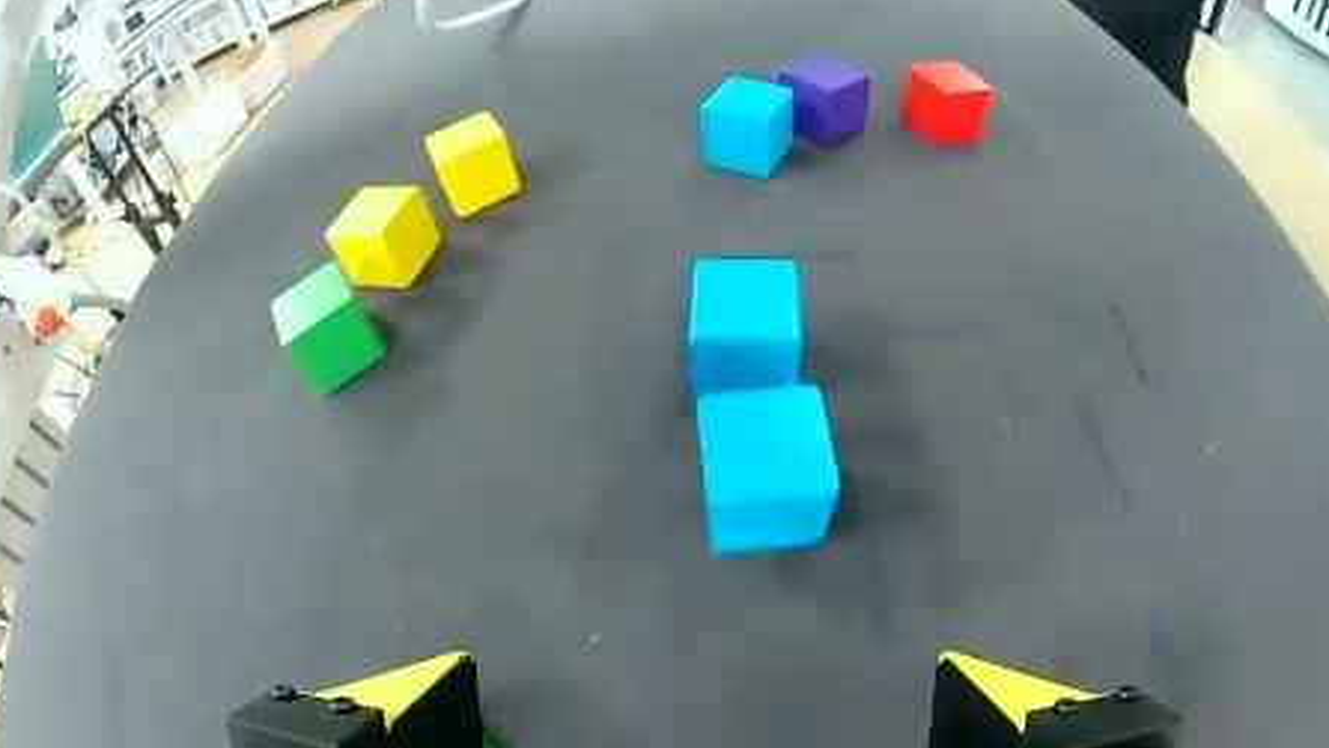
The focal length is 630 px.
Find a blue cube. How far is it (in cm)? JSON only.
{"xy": [773, 481], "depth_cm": 14.1}
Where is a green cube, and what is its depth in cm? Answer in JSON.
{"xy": [329, 332], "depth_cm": 17.9}
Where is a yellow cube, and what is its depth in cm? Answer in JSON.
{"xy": [475, 159], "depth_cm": 22.5}
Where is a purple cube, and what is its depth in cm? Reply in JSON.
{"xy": [832, 90], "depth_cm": 23.5}
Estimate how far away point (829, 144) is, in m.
0.260
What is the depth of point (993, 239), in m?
0.226
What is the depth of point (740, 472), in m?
0.142
